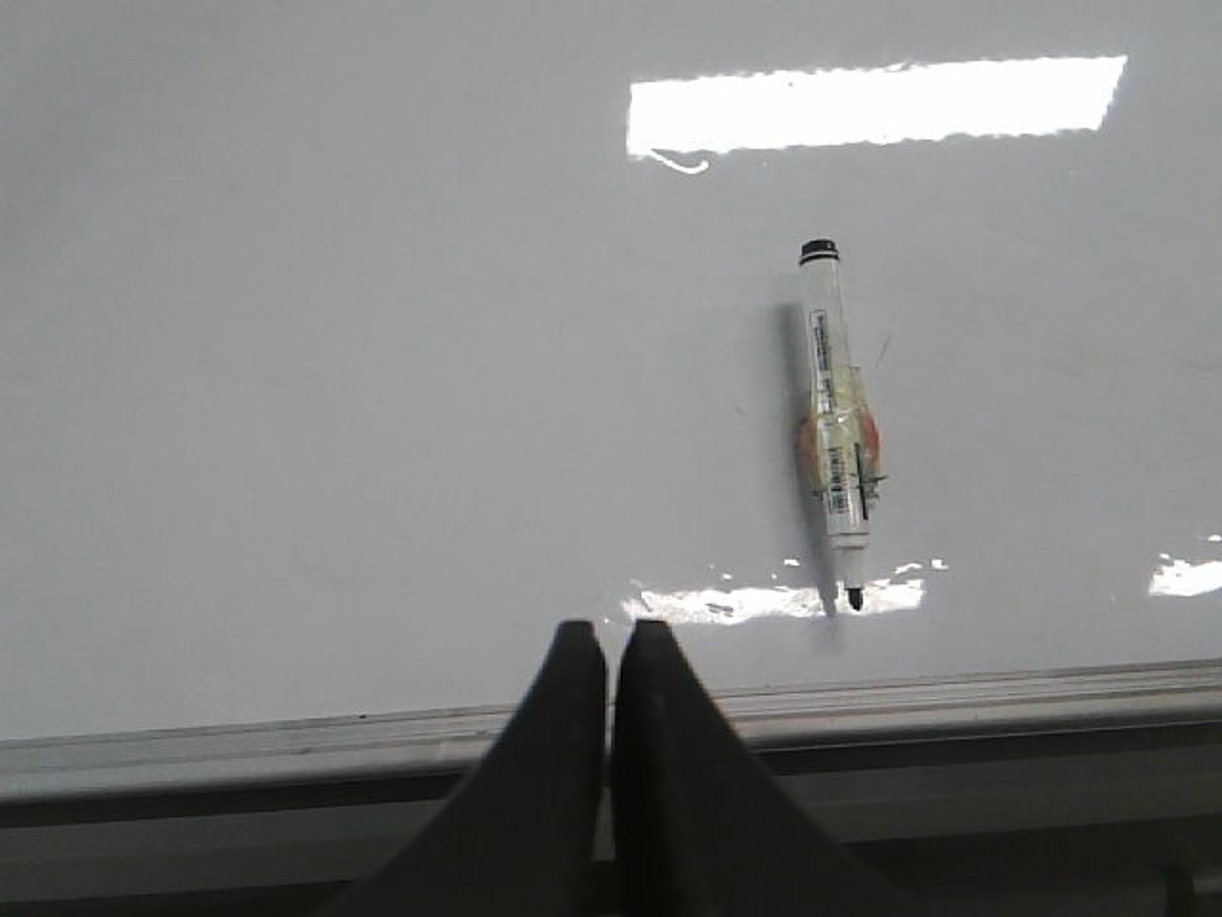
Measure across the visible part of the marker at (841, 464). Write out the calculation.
Physical size ≈ 13.5 cm
Edge pixels: (823, 239), (854, 608)
Size in pixels = √((854 - 823)² + (608 - 239)²) = 370 px
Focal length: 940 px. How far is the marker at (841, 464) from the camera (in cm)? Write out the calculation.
Depth = focal length × physical size / size in pixels = 940 × 13.5 / 370 = 34.3 cm
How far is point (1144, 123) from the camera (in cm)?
40.7
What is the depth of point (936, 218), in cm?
39.0
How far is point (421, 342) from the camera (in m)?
0.364
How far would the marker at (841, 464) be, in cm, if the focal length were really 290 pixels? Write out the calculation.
Depth = focal length × physical size / size in pixels = 290 × 13.5 / 370 = 10.6 cm
